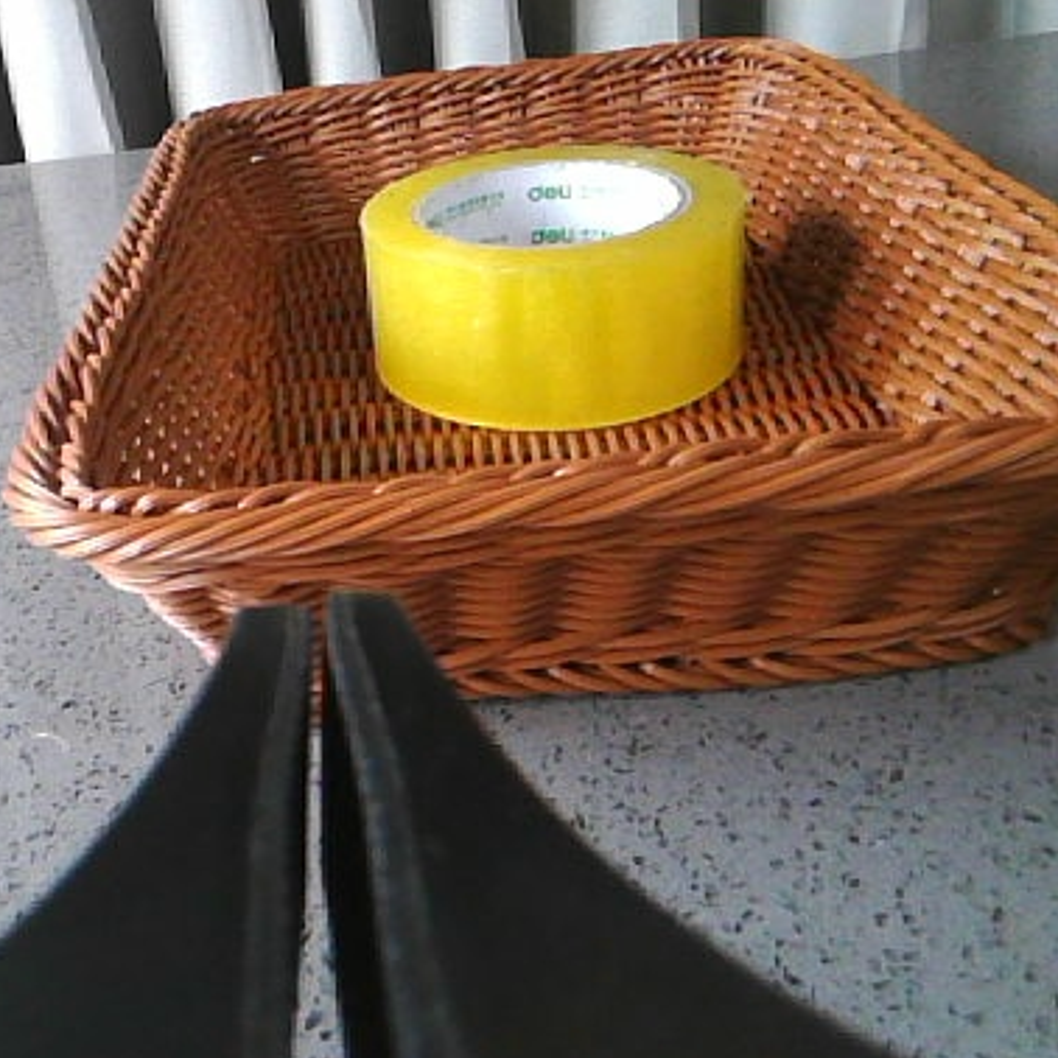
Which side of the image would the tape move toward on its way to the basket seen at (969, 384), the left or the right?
right
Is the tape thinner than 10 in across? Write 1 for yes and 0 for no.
1
